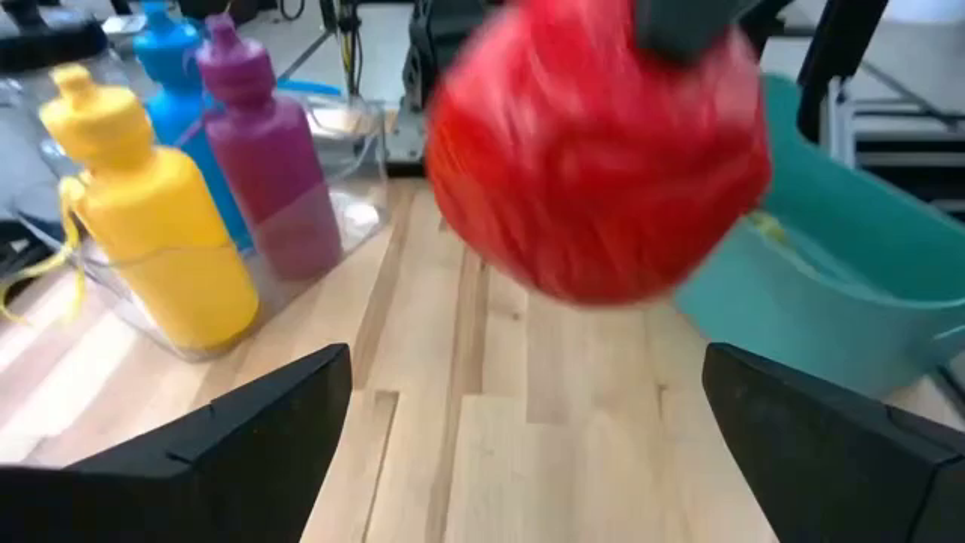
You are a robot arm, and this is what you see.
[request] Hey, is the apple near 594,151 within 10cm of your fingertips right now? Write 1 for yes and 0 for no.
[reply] 1
